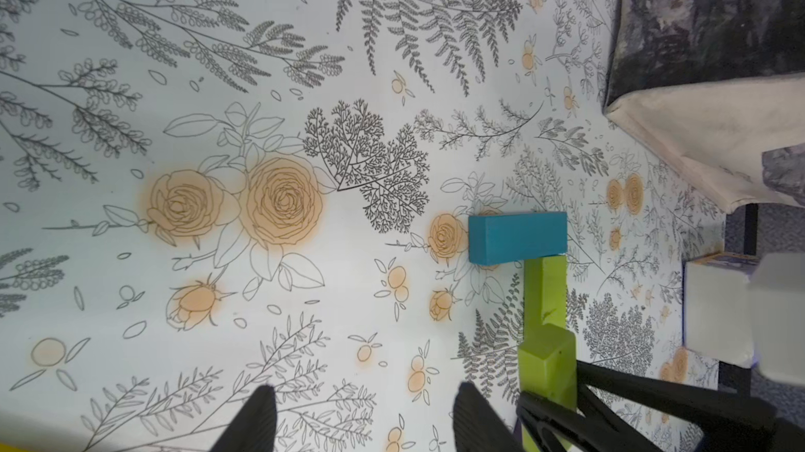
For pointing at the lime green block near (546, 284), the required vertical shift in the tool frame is down.
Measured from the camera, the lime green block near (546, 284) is 246 millimetres away.
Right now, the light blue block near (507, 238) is 164 millimetres from the gripper tips.
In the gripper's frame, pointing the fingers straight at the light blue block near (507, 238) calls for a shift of 96 millimetres right and 32 millimetres down.
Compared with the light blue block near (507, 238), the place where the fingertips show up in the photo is lower.
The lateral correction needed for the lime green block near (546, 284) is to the right.
